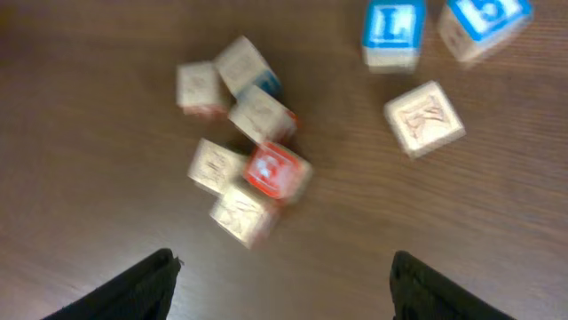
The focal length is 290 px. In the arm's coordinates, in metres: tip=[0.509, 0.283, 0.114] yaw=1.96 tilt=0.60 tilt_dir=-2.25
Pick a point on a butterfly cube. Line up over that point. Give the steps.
Butterfly cube: at (427, 125)
Going straight down, the gripper lands at: (333, 222)
Error right in the image ~ 0.059 m
Error up in the image ~ 0.061 m
Image right, in the arm's axes = (cos(yaw), sin(yaw)) = (cos(1.96), sin(1.96)) = (-0.379, 0.925)
Image up, in the arm's axes = (-sin(yaw), cos(yaw)) = (-0.925, -0.379)
Move = error right * image right + error up * image up = 0.059 * (-0.379, 0.925) + 0.061 * (-0.925, -0.379) = (-0.079, 0.031) m
Target = tip + move = (0.509, 0.283) + (-0.079, 0.031) = (0.430, 0.314) m
Distance to move = sqrt((-0.079)**2 + 0.031**2) = 0.085 m
Lined up before moving (within 0.02 m)? 0.085 >= 0.02, so no
